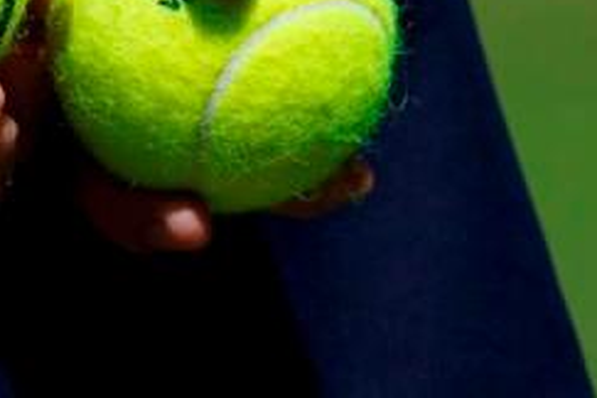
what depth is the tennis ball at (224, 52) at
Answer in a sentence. Relative to the camera, the tennis ball at (224, 52) sits at a depth of 67.7 centimeters.
